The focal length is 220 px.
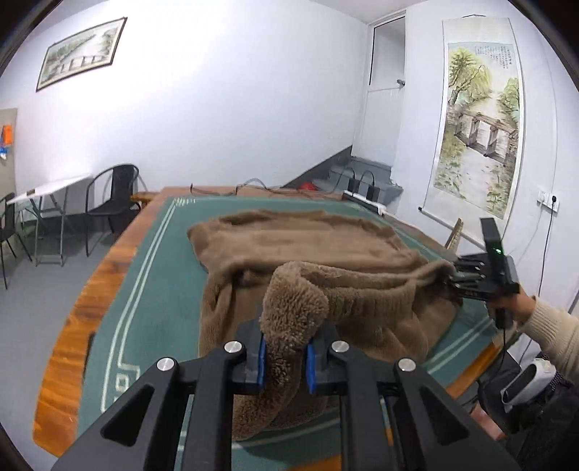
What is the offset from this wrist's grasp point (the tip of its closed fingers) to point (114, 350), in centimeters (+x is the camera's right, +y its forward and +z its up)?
(-18.9, 4.0, -7.9)

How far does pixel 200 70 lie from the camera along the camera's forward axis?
4.883 ft

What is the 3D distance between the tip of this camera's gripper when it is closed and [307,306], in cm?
4.6

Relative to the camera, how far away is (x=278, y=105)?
75.14 inches

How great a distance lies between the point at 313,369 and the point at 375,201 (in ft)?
3.131

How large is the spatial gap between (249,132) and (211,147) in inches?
15.90

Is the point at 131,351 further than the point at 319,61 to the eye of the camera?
No

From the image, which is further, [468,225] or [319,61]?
[319,61]

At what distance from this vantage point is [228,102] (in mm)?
1743

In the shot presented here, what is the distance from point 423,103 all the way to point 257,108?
1546mm

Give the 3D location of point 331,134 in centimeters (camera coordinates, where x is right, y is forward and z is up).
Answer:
(51.9, 223.2, 126.1)

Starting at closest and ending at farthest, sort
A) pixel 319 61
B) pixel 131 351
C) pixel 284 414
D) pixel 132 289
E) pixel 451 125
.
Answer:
pixel 284 414
pixel 131 351
pixel 132 289
pixel 451 125
pixel 319 61

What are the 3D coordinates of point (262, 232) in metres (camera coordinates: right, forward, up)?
(-0.042, 0.415, 0.027)

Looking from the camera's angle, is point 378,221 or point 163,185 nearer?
point 378,221

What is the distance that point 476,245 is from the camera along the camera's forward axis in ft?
3.444

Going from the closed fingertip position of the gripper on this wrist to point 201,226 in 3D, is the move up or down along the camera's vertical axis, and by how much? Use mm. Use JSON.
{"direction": "up", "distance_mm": 72}

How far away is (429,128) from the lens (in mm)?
1307

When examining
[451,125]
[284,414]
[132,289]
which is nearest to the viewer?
[284,414]

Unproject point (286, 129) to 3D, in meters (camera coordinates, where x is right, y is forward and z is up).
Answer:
(0.007, 2.056, 1.199)

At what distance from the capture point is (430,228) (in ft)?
4.702

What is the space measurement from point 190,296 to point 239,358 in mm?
243

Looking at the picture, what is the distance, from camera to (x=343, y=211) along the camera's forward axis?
0.776 m

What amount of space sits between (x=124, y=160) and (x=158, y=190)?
0.498 metres

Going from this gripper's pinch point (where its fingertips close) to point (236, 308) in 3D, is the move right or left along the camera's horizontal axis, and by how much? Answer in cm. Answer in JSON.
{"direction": "left", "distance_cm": 5.9}

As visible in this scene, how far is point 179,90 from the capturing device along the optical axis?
1.517m

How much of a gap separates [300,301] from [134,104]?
2.381 m

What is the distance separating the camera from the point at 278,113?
6.396 feet
